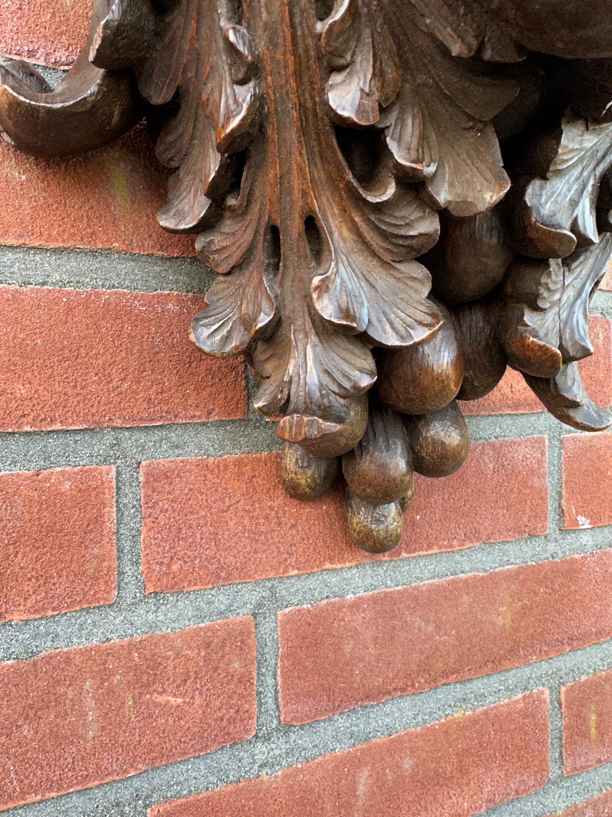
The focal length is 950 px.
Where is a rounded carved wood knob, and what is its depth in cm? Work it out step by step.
Location: (422, 372)
Opposite edges: (387, 404), (456, 340)
Size in pixels = √((456 - 387)² + (404 - 340)²) = 94 px
True size ≈ 4.2 cm
Distance from the camera = focal length · true size / size in pixels = 950 · 4.2 / 94 = 42.4 cm
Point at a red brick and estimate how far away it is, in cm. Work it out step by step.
Location: (313, 535)
Opposite edges: (143, 532), (545, 493)
Size in pixels = √((545 - 143)² + (532 - 493)²) = 404 px
True size ≈ 20.3 cm
Distance from the camera = focal length · true size / size in pixels = 950 · 20.3 / 404 = 47.7 cm
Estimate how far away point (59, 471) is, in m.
0.427
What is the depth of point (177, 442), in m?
0.454
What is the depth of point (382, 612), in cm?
50.4
